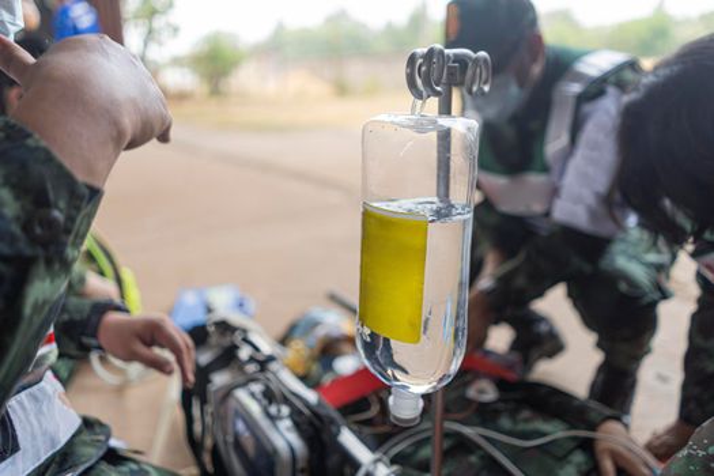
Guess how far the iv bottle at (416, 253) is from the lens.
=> ~24.4 inches
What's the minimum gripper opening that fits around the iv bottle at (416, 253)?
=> ~3.4 inches
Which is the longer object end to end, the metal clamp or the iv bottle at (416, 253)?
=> the iv bottle
